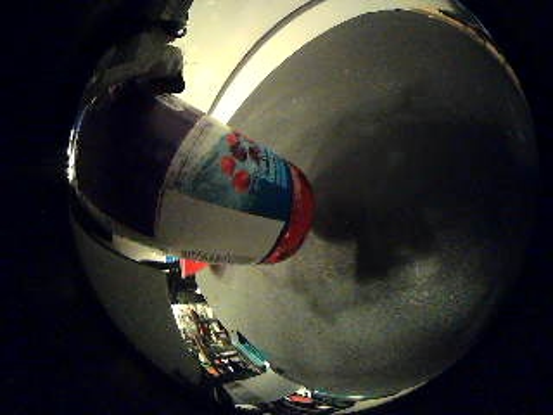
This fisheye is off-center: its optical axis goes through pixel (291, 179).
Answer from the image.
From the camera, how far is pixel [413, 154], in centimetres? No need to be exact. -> 8
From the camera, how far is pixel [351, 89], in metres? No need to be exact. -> 0.14
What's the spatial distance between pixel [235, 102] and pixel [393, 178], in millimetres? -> 875
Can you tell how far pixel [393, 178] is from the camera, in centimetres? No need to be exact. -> 8
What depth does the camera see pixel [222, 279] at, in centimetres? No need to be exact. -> 18
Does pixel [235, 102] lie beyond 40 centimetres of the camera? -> yes
